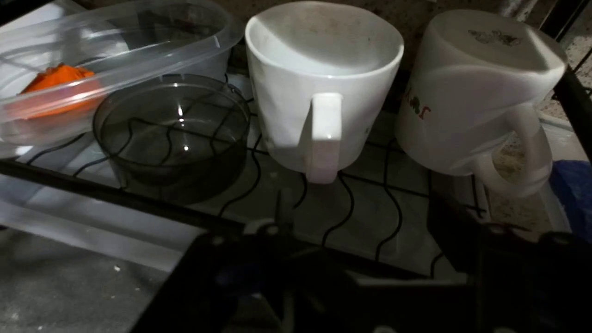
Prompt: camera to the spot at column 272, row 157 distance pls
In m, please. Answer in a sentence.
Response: From where the picture was taken, the spot at column 272, row 157 is about 0.274 m away.

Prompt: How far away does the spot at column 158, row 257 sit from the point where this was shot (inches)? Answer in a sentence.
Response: The distance from the camera to the spot at column 158, row 257 is 8.5 in.

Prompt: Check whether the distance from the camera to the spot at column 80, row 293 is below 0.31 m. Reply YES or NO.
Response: YES

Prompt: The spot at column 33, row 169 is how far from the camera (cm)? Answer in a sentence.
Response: The spot at column 33, row 169 appears at a camera distance of 21.6 cm.

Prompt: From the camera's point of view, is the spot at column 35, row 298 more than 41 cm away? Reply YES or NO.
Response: NO

